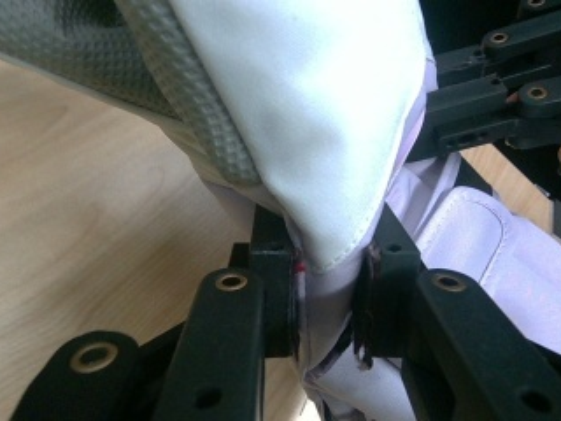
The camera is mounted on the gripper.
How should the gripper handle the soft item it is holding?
Grip it gently but firmly, so that it neither slips nor gets pinched or torn.
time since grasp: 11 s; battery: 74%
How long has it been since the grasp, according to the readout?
11 seconds
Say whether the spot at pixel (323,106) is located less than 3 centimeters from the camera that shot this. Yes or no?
No
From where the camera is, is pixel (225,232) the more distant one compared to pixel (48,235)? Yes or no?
Yes
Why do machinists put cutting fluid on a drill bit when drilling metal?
It cools and lubricates the bit, which reduces wear and helps clear away chips.
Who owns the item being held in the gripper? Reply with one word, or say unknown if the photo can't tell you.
Unknown
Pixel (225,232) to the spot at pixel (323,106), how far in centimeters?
About 16.2 centimeters apart.
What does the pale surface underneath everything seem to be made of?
It looks like wood or a wood-effect laminate, with a visible grain.
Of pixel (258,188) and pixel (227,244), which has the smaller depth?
Pixel (258,188), it seems.
